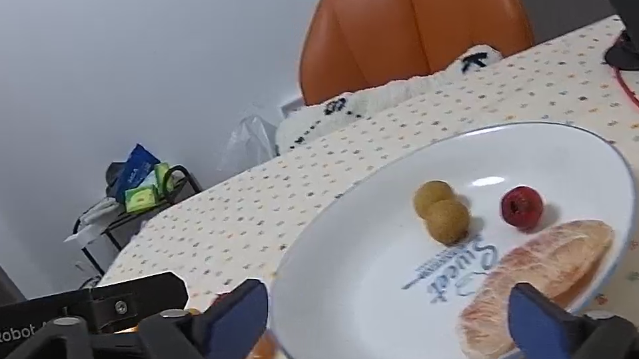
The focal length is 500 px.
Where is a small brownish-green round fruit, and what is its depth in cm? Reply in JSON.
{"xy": [432, 191], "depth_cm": 31.8}
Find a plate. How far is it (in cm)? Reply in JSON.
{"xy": [369, 296], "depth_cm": 29.1}
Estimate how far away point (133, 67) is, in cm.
182.5
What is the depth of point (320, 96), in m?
0.948
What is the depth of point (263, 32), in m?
1.769
